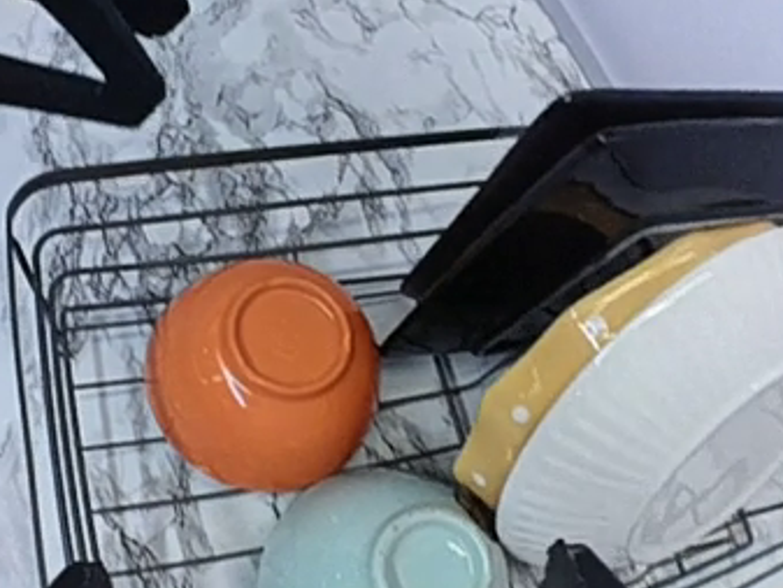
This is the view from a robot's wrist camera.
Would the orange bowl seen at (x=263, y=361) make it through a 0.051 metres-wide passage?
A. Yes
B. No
B.
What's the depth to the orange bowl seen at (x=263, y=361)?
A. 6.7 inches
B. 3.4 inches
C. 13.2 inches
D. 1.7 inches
C.
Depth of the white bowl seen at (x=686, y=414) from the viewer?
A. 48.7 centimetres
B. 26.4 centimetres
B.
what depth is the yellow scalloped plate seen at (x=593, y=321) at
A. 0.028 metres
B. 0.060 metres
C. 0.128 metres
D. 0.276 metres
D.
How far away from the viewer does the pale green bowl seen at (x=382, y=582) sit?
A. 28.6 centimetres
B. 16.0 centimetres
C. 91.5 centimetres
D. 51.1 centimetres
A.
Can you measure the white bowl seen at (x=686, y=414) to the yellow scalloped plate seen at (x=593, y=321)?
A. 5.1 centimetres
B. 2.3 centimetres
A.
